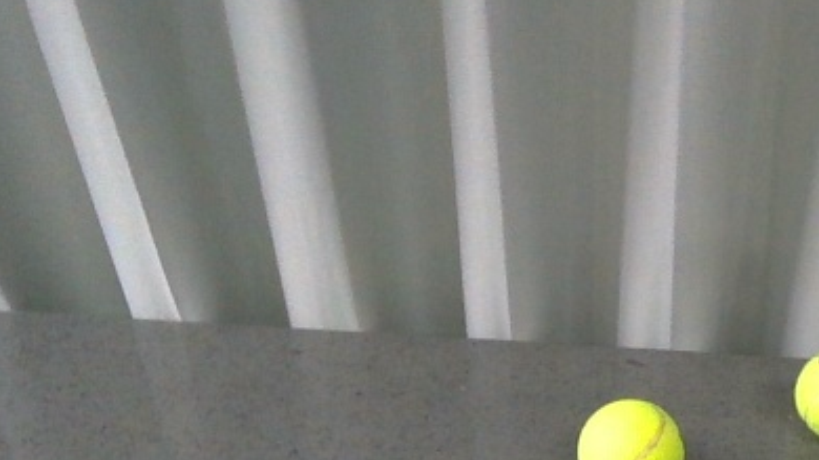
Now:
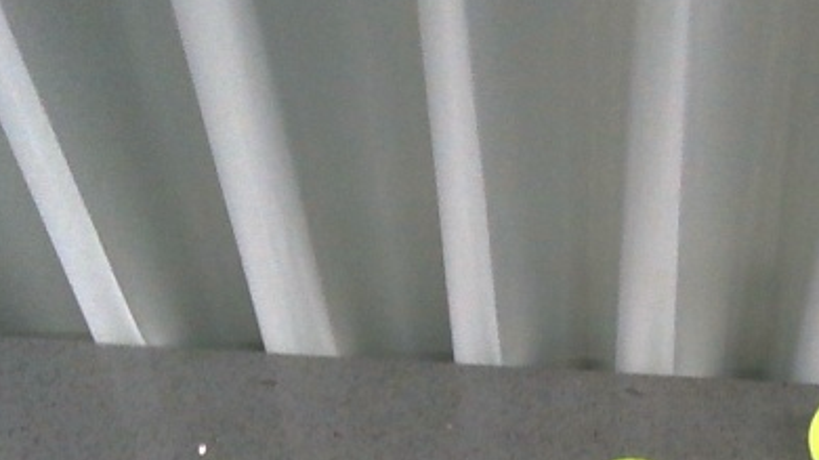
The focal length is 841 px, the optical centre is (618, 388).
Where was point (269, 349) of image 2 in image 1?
[296, 325]
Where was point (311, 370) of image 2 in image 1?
[335, 342]
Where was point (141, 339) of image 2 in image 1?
[178, 315]
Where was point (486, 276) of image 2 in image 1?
[498, 252]
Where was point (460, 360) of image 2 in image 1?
[473, 335]
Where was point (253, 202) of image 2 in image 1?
[287, 183]
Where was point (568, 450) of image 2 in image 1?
[572, 408]
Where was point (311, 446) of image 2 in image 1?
[335, 403]
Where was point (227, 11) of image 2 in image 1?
[273, 7]
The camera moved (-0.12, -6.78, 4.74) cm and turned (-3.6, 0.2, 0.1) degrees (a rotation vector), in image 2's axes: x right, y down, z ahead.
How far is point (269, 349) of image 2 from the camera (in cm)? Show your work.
Match in image 1: (296, 325)
Lens distortion: small
With the camera's turn undone = (296, 325) rotated by (3.6, -0.2, -0.1) degrees = (290, 272)
Shift in y = 272 - 349 = -77 px
Pixels from centre = 272 - 388 = -116 px
Depth = (focal length * move down - pixels from centre * move ahead) / shift = (841 * (-6.78) - (-116) * 4.74) / (-77) = (-5701.98 - (-549.84)) / (-77) = -5152.14 / (-77) = 66.9 cm
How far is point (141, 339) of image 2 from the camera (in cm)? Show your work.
Match in image 1: (178, 315)
Lens distortion: small
With the camera's turn undone = (178, 315) rotated by (3.6, -0.2, -0.1) degrees = (171, 262)
Shift in y = 262 - 339 = -77 px
Pixels from centre = 262 - 388 = -126 px
Depth = (focal length * move down - pixels from centre * move ahead) / shift = (841 * (-6.78) - (-126) * 4.74) / (-77) = (-5701.98 - (-597.24)) / (-77) = -5104.74 / (-77) = 66.3 cm
